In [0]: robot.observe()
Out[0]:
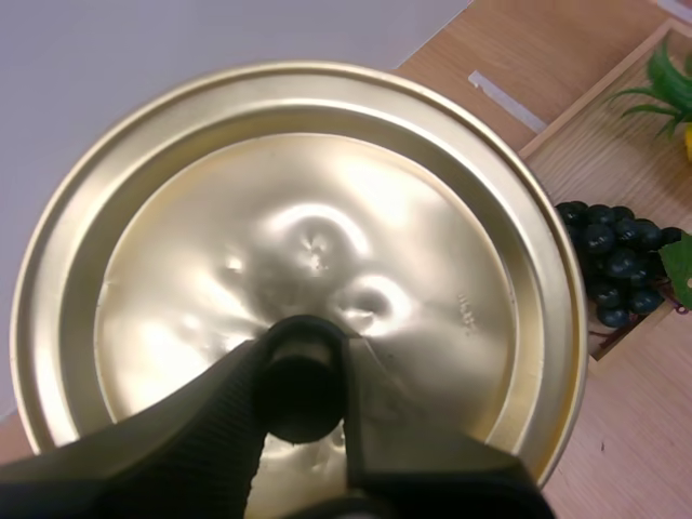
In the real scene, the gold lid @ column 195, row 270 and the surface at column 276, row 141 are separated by 0.060 m, point to point.
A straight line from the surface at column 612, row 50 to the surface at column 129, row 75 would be 0.402 m long.
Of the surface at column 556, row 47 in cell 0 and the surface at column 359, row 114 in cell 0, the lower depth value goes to the surface at column 359, row 114 in cell 0.
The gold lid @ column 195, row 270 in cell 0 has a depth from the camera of 0.162 m.
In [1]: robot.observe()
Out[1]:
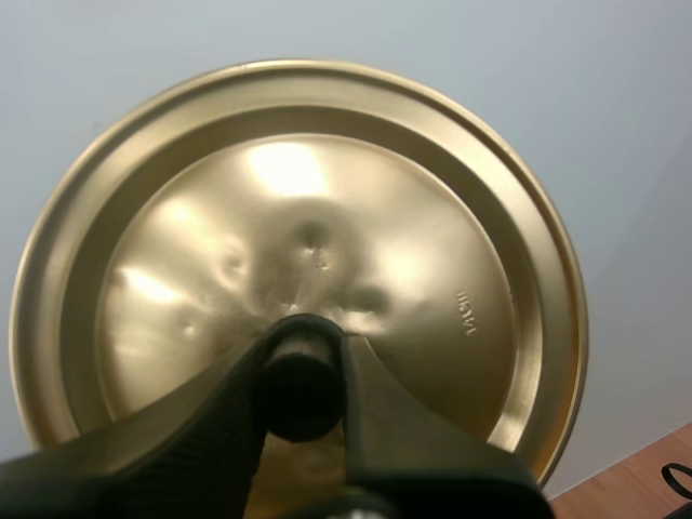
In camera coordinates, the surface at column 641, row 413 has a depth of 0.578 m.
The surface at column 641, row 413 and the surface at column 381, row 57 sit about 0.583 m from each other.
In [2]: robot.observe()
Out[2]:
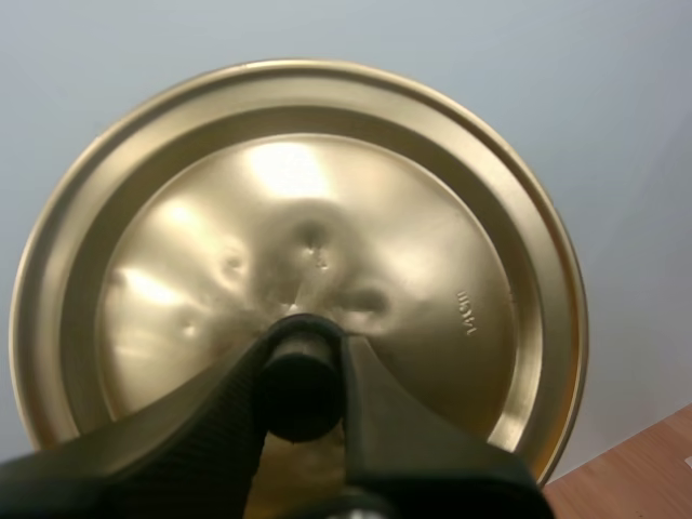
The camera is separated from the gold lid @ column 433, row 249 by 0.165 m.
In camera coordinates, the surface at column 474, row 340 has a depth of 0.165 m.
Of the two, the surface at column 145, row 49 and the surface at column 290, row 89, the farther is the surface at column 145, row 49.
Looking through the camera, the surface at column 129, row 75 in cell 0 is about 0.267 m away.
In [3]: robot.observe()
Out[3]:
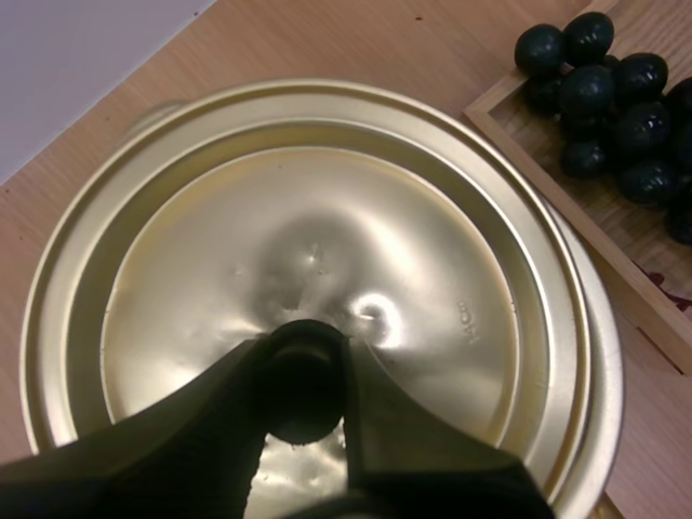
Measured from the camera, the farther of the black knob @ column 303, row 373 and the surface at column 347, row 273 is the surface at column 347, row 273.
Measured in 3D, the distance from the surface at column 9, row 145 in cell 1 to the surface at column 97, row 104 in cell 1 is 0.083 m.
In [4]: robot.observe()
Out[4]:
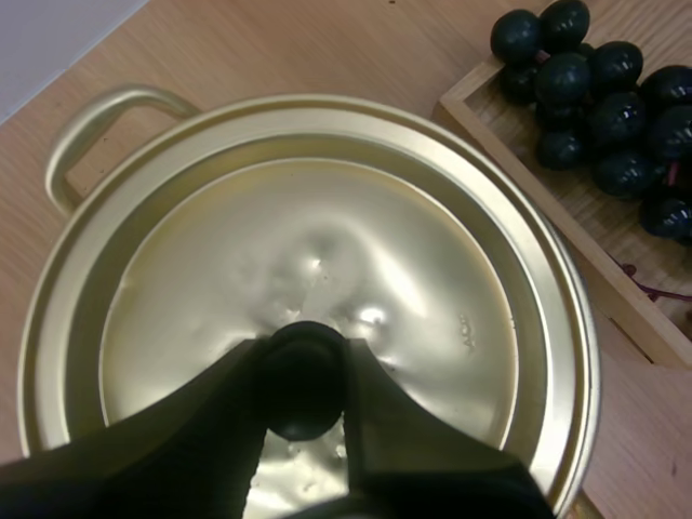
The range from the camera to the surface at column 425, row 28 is 0.217 m.
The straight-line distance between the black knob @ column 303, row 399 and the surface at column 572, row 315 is 0.088 m.
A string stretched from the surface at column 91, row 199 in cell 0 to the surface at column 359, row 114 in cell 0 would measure 0.106 m.
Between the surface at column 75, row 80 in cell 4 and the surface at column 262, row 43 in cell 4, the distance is 0.101 m.
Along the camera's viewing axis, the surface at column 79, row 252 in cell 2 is 0.154 m out.
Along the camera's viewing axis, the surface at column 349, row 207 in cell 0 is 0.167 m out.
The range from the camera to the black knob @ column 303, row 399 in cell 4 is 0.111 m.
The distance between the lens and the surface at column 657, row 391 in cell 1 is 0.569 m.
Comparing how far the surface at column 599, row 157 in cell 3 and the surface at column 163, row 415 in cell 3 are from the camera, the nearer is the surface at column 163, row 415 in cell 3.
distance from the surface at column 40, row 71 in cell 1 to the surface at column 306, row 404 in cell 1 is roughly 0.377 m
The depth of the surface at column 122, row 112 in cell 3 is 0.236 m.
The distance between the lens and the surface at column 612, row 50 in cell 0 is 0.379 m.
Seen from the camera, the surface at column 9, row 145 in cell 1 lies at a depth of 0.346 m.
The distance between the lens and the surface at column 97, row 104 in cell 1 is 0.342 m.
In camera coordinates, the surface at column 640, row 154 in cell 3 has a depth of 0.167 m.
